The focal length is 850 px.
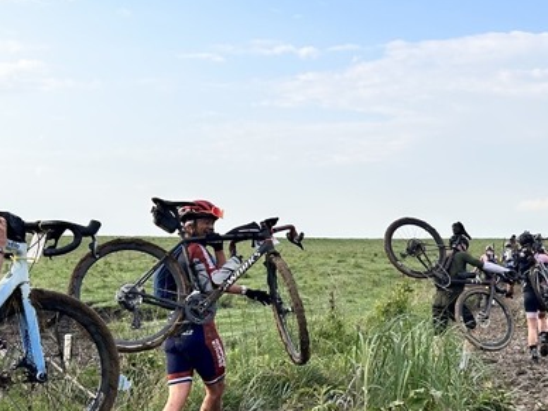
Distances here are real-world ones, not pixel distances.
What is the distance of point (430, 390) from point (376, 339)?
2.76ft

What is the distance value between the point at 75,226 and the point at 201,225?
72.1 inches

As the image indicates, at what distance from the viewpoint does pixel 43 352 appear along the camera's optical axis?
5.05 meters

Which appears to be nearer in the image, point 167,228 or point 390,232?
point 167,228

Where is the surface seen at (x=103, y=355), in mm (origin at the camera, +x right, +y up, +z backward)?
(-1001, -900, -5206)

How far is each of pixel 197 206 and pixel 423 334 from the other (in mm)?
3337

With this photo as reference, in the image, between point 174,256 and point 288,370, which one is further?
point 288,370

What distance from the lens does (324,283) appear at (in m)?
35.6

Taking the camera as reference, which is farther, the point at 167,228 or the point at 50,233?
the point at 167,228

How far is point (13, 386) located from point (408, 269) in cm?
883

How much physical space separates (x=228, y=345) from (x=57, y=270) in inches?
1348

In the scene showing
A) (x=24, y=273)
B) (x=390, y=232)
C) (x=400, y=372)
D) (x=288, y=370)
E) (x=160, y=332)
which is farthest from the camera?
(x=390, y=232)

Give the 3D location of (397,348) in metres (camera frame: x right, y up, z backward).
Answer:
(1.25, -1.44, -8.40)

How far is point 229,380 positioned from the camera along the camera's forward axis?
9980mm

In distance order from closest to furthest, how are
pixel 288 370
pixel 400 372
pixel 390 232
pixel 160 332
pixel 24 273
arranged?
pixel 24 273 → pixel 160 332 → pixel 400 372 → pixel 288 370 → pixel 390 232

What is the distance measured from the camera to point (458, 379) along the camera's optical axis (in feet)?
28.2

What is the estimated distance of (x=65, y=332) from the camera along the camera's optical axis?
525 centimetres

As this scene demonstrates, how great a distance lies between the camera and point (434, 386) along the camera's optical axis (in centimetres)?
825

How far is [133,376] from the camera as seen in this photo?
418 inches

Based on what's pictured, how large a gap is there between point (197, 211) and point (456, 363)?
389cm

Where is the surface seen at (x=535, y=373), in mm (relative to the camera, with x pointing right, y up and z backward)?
(3771, -2429, -11769)

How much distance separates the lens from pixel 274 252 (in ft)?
24.4

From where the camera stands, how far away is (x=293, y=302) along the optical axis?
7.46m
